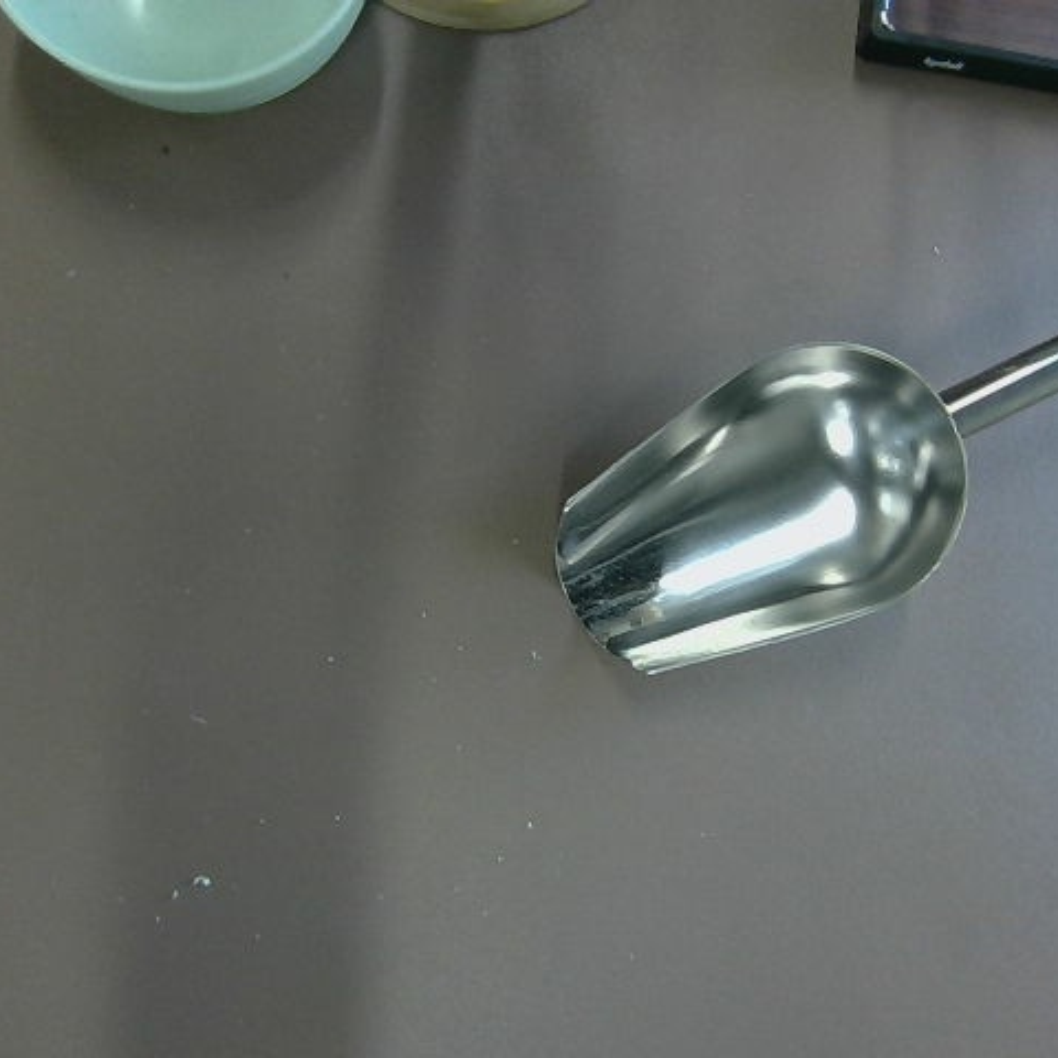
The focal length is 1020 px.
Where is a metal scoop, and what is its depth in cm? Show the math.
Pixel: (794, 501)
Edges: (811, 347), (947, 550)
Size in the image = √((947 − 811)² + (550 − 347)²) = 244 px
Real size ≈ 8.7 cm
Depth = focal length × real size / size in the image = 1020 × 8.7 / 244 = 36.4 cm
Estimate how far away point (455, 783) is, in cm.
37.5
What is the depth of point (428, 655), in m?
0.38
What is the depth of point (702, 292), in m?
0.40
